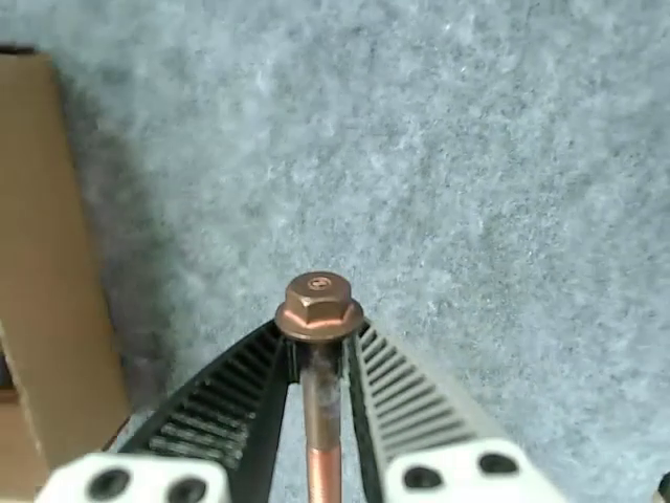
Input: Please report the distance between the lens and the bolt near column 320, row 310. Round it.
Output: It's roughly 11 cm from the lens.
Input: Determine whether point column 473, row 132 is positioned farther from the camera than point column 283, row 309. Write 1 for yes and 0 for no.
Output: 1
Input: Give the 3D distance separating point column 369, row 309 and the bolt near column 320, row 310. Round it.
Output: Just about 6 cm.
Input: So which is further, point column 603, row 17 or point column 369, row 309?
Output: That would be point column 369, row 309.
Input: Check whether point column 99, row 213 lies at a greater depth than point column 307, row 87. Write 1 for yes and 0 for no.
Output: 1
